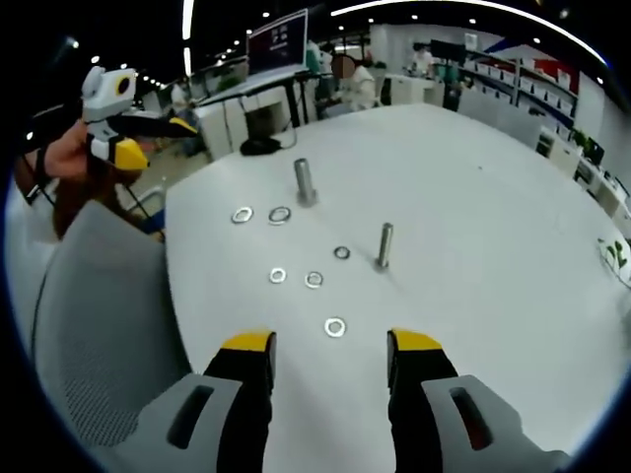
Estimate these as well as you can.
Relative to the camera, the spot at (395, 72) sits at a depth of 302 cm.
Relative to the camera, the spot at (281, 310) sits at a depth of 19 cm.
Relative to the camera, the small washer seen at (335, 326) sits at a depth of 18 cm.
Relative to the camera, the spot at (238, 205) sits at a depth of 32 cm.
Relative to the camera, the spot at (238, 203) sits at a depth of 33 cm.
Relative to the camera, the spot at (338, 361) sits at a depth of 16 cm.
